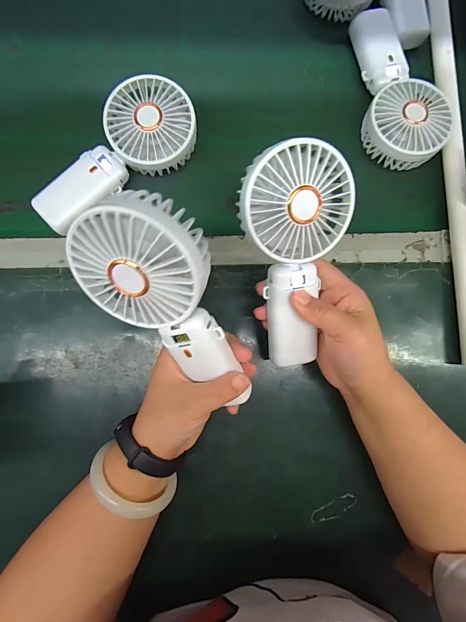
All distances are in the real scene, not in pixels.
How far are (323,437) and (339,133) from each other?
34.3 cm

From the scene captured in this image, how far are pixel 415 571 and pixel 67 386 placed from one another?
405mm

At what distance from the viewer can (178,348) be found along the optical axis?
0.822 feet

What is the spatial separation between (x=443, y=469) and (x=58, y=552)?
31.8 cm

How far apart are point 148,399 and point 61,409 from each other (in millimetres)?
116

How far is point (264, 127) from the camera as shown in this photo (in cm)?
39.3

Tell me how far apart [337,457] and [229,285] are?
0.703ft

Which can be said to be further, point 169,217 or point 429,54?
point 429,54

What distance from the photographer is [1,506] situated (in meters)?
0.317

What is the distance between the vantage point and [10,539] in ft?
1.031

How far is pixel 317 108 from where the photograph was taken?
387 mm

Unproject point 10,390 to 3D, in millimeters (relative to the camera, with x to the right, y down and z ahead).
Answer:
(-216, 77, 320)

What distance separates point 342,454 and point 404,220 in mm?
277

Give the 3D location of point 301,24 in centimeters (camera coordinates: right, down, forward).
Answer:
(8.0, -33.7, 38.8)

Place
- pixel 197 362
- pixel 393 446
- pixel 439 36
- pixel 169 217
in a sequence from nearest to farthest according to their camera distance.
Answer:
pixel 169 217
pixel 197 362
pixel 393 446
pixel 439 36

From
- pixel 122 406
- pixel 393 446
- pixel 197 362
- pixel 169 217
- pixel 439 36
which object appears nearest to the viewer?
pixel 169 217

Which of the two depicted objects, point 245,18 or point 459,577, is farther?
point 245,18

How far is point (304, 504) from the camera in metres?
0.342

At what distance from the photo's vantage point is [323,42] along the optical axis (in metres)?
0.389

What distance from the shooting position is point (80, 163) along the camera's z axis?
0.325 meters

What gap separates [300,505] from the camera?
1.121 feet

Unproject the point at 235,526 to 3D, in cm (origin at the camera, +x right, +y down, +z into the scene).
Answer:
(0.2, 21.6, 33.1)

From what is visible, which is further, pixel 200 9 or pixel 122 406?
pixel 200 9
